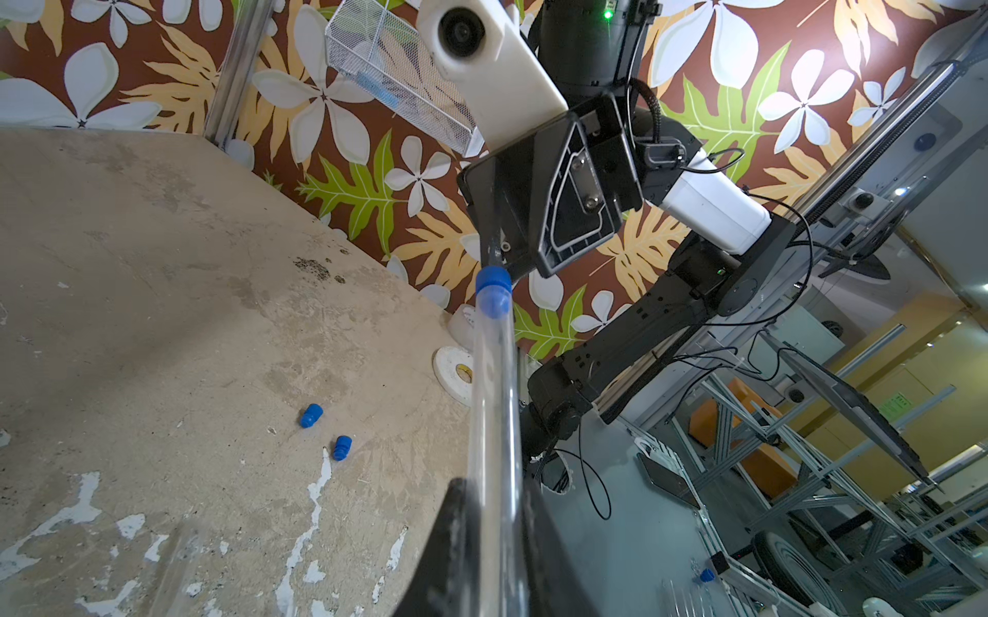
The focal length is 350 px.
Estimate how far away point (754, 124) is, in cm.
62.7
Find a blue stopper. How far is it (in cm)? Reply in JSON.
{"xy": [314, 412], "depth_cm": 36.9}
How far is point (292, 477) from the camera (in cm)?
32.2
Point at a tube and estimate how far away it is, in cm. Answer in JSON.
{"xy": [495, 596], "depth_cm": 5.9}
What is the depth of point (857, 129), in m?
0.613
